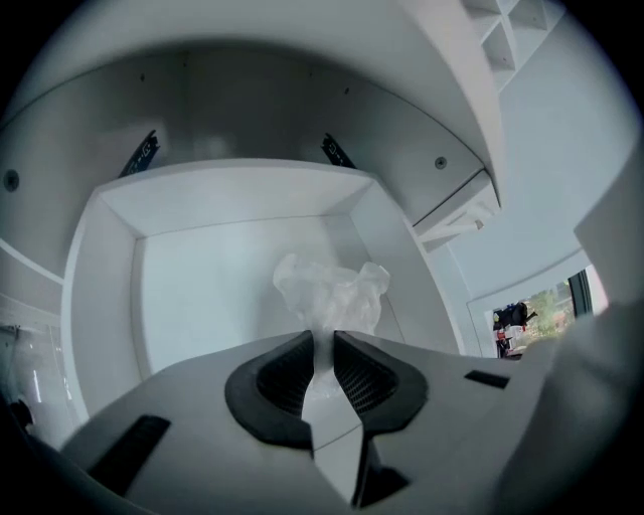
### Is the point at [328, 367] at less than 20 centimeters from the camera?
yes

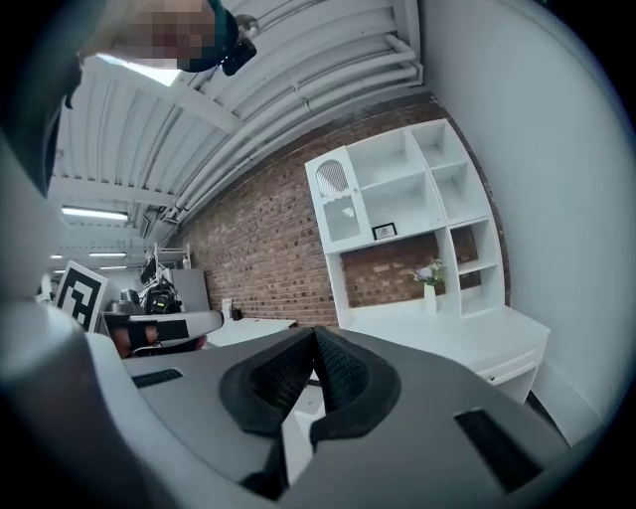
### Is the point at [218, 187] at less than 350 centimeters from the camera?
yes

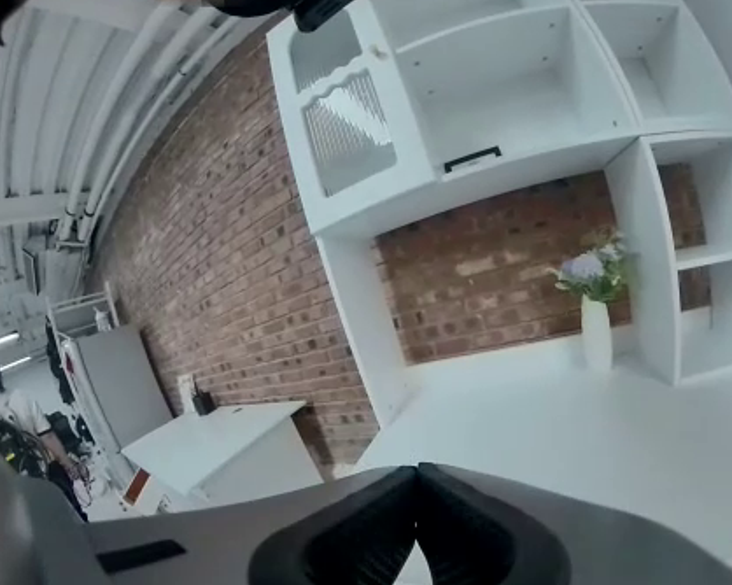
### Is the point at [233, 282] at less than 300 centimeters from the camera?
yes

